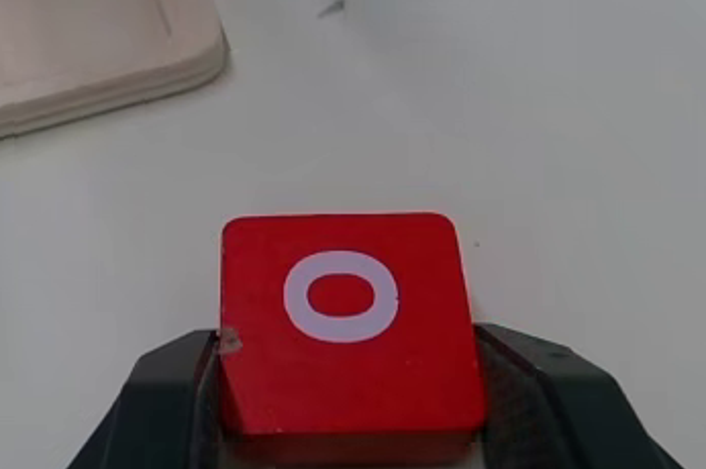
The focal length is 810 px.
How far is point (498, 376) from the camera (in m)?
0.088
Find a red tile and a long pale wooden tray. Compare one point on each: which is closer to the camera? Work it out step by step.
Red tile: pixel (349, 359), depth ≈ 9.5 cm
Long pale wooden tray: pixel (56, 5), depth ≈ 17.3 cm
Depths: 9.5 < 17.3
Closer to the camera: red tile
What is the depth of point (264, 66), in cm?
16.4
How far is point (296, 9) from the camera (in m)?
0.174
